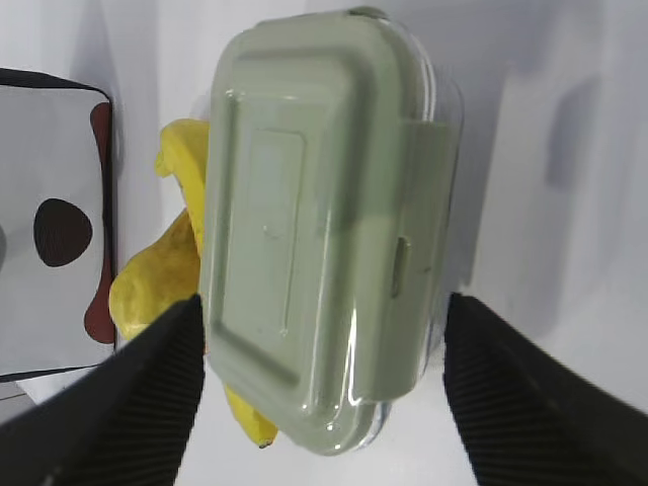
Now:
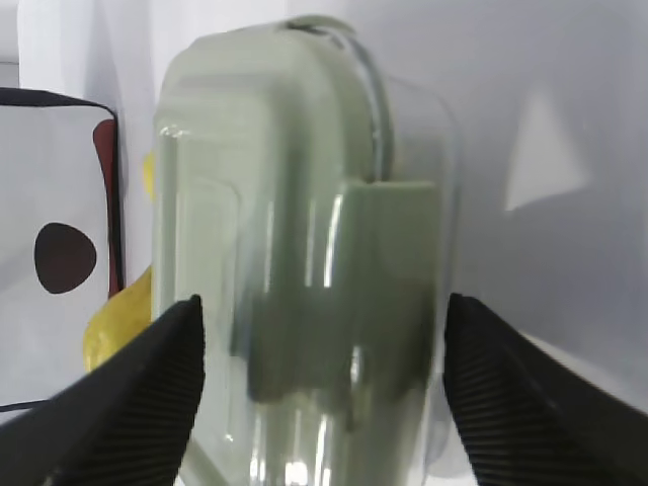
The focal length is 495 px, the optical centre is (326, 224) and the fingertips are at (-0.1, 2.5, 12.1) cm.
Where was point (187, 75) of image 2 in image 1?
[252, 50]
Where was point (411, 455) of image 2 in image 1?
[423, 336]
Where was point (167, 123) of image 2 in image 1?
[230, 87]
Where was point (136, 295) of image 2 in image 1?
[162, 249]
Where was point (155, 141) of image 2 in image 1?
[214, 104]
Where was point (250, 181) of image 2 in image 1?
[318, 129]
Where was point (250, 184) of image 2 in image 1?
[317, 131]
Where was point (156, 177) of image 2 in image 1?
[215, 134]
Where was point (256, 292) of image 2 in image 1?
[320, 210]
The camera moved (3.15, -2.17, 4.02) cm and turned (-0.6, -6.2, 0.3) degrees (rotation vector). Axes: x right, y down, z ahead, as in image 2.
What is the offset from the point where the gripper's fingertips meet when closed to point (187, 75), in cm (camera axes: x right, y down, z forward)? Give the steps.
Match in image 1: (252, 50)
Lens distortion: small
Corrected for the turn = (252, 50) rotated by (0.6, 6.2, -0.3) degrees = (305, 46)
Shift in x = 305 - 187 = 118 px
Pixels from centre = 305 - 326 = -21 px
Depth = (focal length * move right - pixels from centre * move ahead) / shift = (495 * 3.15 - (-21) * 4.02) / 118 = (1559.25 - (-84.42)) / 118 = 1643.67 / 118 = 13.9 cm
Right of the camera = (x - centre x) * depth / focal length = (187 - 326) * 13.9 / 495 = -3.9 cm
Down from the camera = (y - centre y) * depth / focal length = (75 - 224) * 13.9 / 495 = -4.2 cm
Offset = (right, down, depth) - fingertips = (-3.9, -4.2, 13.9) - (-0.1, 2.5, 12.1) = (-3.8, -6.7, 1.8) cm
Between the fingers? no
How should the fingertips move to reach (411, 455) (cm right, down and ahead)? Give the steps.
Match in image 1: (423, 336)
Lens distortion: small
Corrected for the turn = (423, 336) rotated by (0.6, 6.2, -0.3) degrees = (480, 333)
Shift in y = 333 - 455 = -122 px
Pixels from centre = 333 - 224 = 109 px
Depth = (focal length * move down - pixels from centre * move ahead) / shift = (495 * (-2.17) - 109 * 4.02) / (-122) = (-1074.15 - 438.18) / (-122) = -1512.33 / (-122) = 12.4 cm
Right of the camera = (x - centre x) * depth / focal length = (411 - 326) * 12.4 / 495 = 2.1 cm
Down from the camera = (y - centre y) * depth / focal length = (455 - 224) * 12.4 / 495 = 5.8 cm
Offset = (right, down, depth) - fingertips = (2.1, 5.8, 12.4) - (-0.1, 2.5, 12.1) = (2.2, 3.3, 0.3) cm
Between the fingers? no
